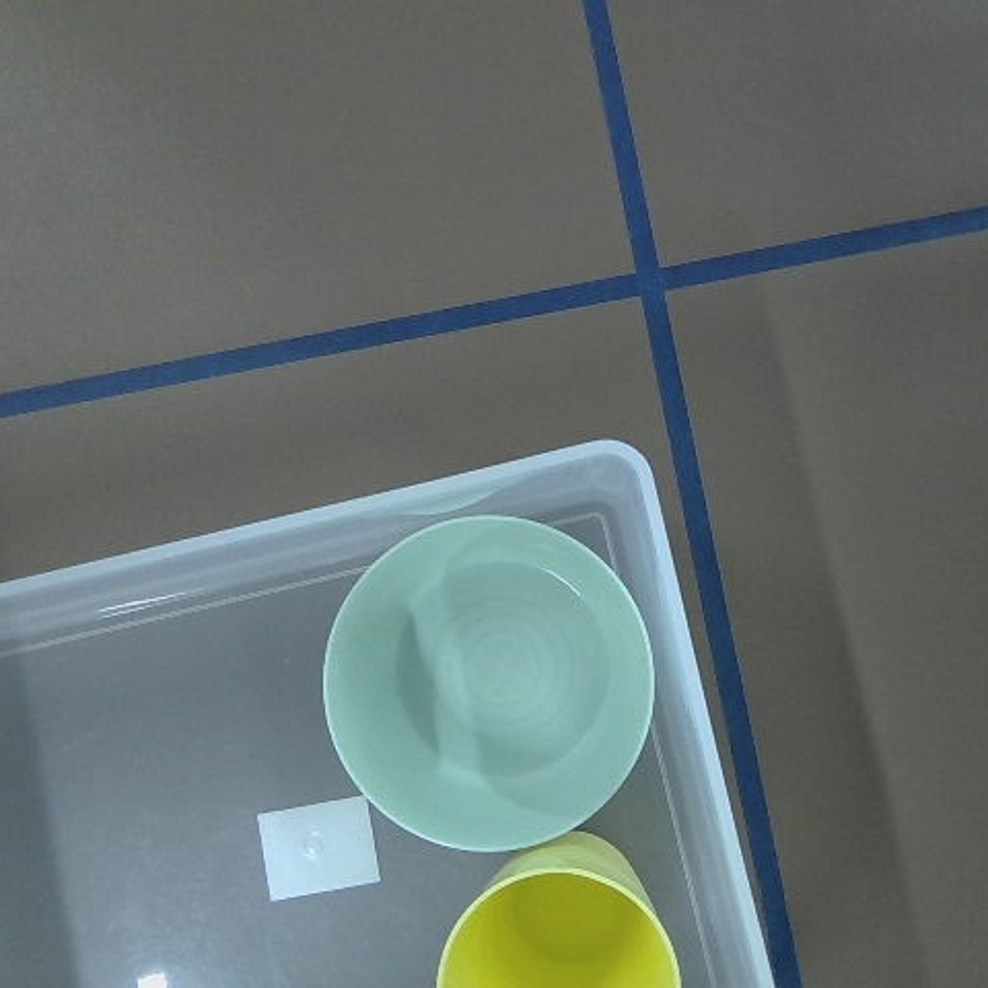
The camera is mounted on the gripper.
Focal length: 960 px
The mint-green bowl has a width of 4.8 inches.
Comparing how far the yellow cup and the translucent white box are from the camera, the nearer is the translucent white box.
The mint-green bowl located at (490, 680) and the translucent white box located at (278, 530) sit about 4.8 inches from each other.
